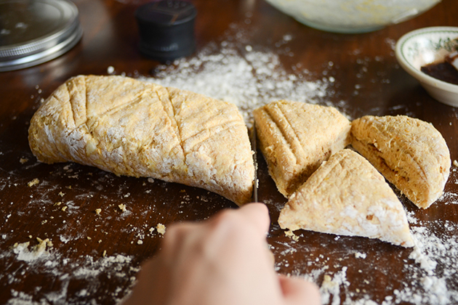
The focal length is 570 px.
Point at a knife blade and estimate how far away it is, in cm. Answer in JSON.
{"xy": [254, 163], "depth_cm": 43.8}
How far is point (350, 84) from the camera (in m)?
0.55
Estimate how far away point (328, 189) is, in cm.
39.5
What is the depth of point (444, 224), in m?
0.41
